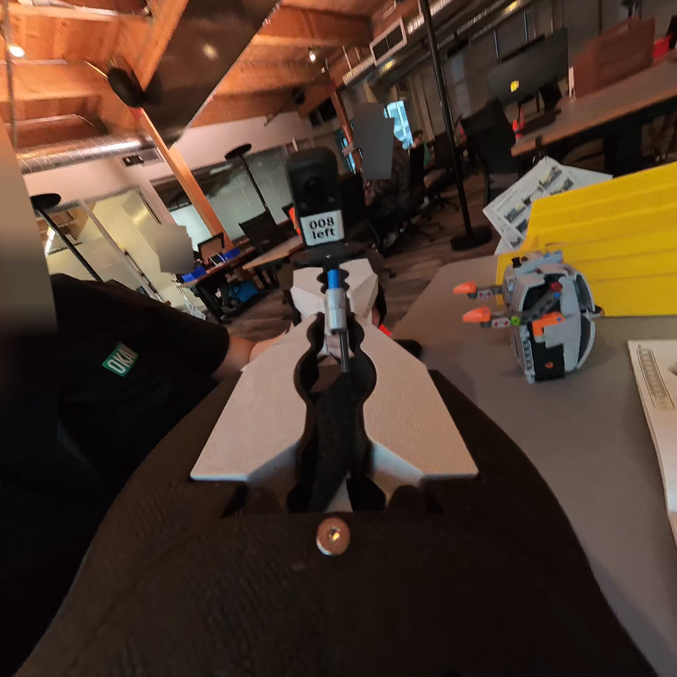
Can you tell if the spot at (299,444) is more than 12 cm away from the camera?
No
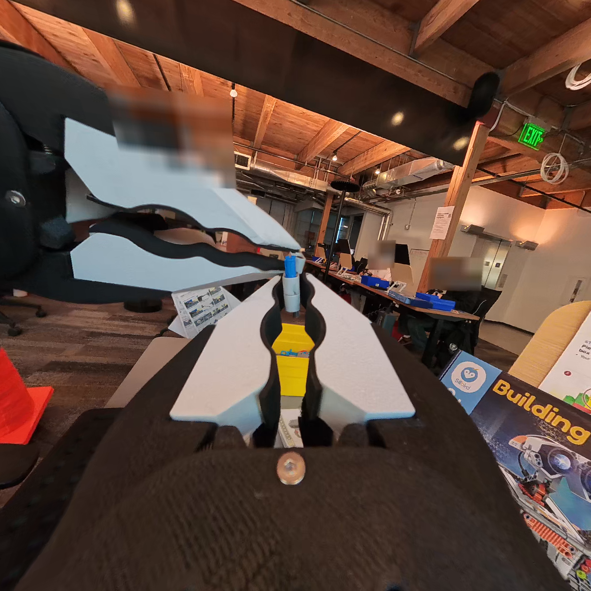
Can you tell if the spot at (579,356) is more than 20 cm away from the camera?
Yes
